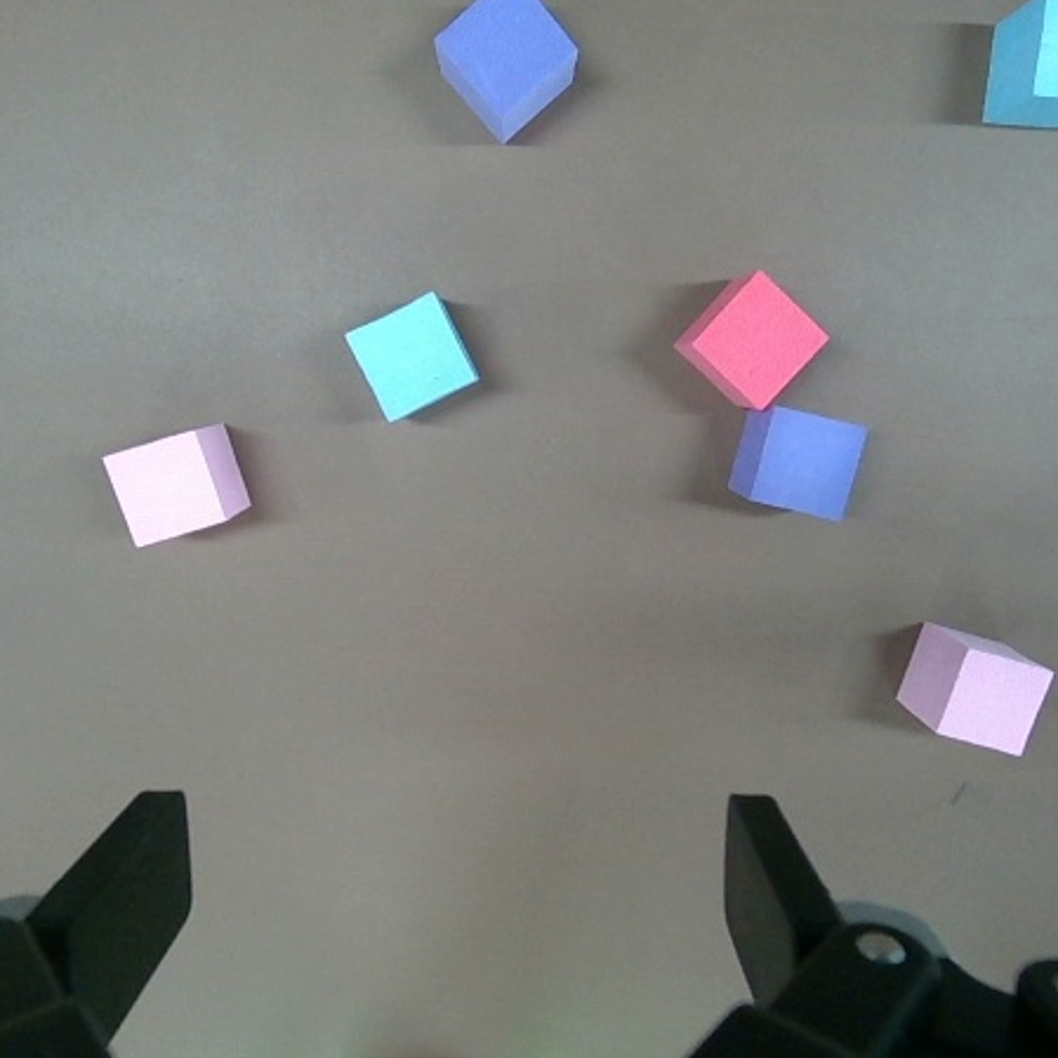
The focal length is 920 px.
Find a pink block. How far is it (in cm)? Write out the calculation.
Position in the image: (180, 481)
Endpoints: (119, 503), (236, 467)
Span in the image = √((236 − 119)² + (503 − 467)²) = 122 px
True span ≈ 7.5 cm
Distance from the camera = focal length × true span ÷ span in the image = 920 × 7.5 ÷ 122 = 56.6 cm
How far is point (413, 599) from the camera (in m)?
0.636
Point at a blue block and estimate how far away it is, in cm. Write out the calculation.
Position in the image: (510, 57)
Endpoints: (461, 95), (550, 17)
Span in the image = √((550 − 461)² + (95 − 17)²) = 118 px
True span ≈ 6.7 cm
Distance from the camera = focal length × true span ÷ span in the image = 920 × 6.7 ÷ 118 = 52.2 cm
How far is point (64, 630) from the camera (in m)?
0.637
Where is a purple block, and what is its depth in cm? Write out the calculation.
Position in the image: (974, 691)
Endpoints: (956, 737), (991, 642)
Span in the image = √((991 − 956)² + (737 − 642)²) = 101 px
True span ≈ 6.5 cm
Distance from the camera = focal length × true span ÷ span in the image = 920 × 6.5 ÷ 101 = 59.2 cm
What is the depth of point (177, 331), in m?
0.608
